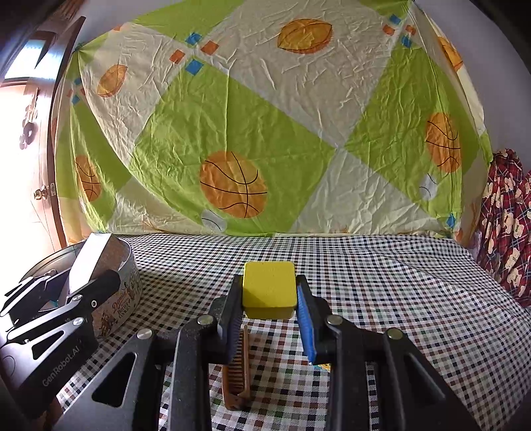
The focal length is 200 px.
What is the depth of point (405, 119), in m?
0.35
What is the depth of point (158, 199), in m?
0.49
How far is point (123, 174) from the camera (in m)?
0.47
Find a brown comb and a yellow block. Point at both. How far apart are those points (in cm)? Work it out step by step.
Brown comb: pixel (235, 374), depth ≈ 14.4 cm
Yellow block: pixel (269, 289), depth ≈ 10.4 cm
Difference across the image ≈ 10.1 cm
Depth difference = 14.4 - 10.4 = 4.0 cm
Total distance = √(difference across the image² + depth difference²) = √(10.1² + 4.0²) = 10.9 cm
